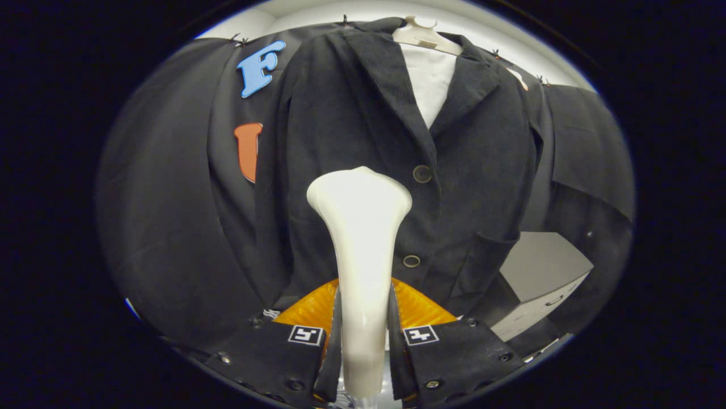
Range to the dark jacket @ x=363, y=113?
178mm.
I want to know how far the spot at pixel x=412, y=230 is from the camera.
213mm.
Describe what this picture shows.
A gripper holds a white, steamer-like tool in front of a dark jacket on a hanger, with dark fabric, a blue letter F and part of an orange letter behind it.
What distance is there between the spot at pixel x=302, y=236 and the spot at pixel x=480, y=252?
252mm.
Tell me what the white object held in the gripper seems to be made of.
It seems to be made of smooth, hard plastic.
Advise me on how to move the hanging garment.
Lift it by its hanger.
